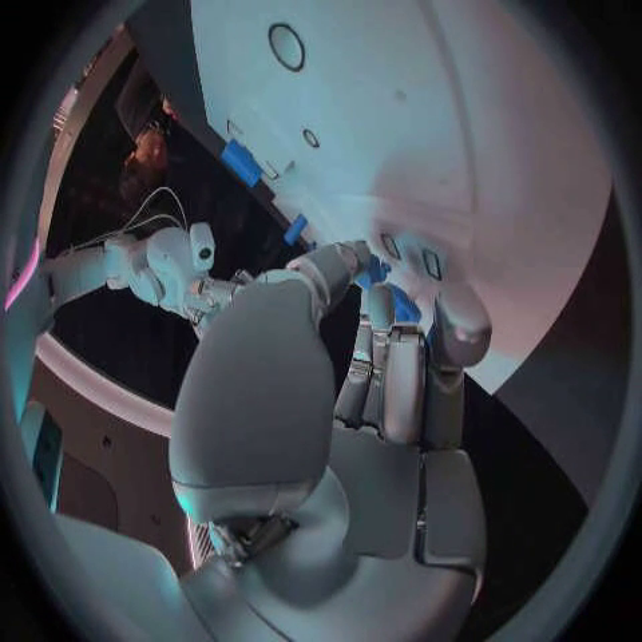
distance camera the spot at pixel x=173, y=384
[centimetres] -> Approx. 100.7 cm
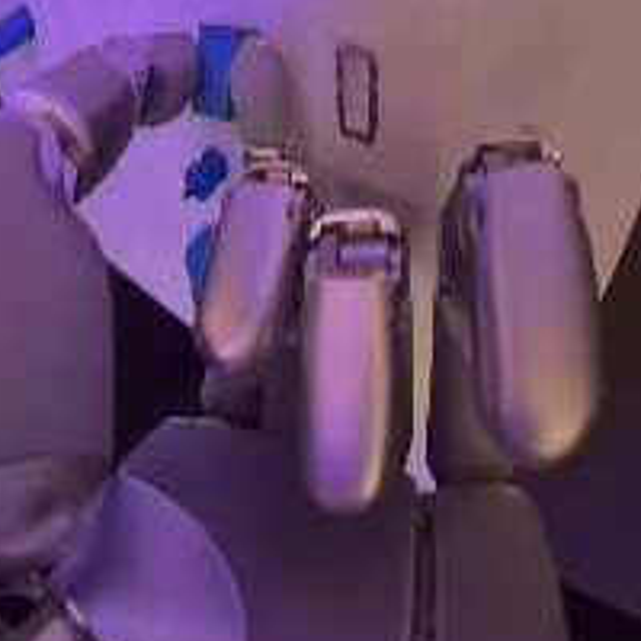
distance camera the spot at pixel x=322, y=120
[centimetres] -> Approx. 12.4 cm
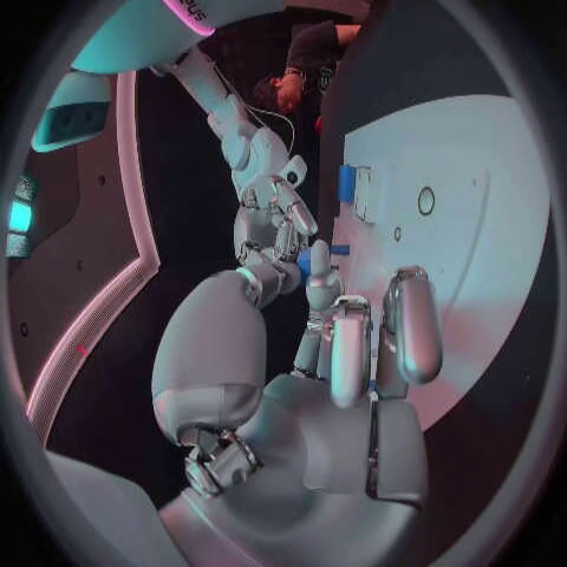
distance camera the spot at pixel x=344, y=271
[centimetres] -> Approx. 33.2 cm
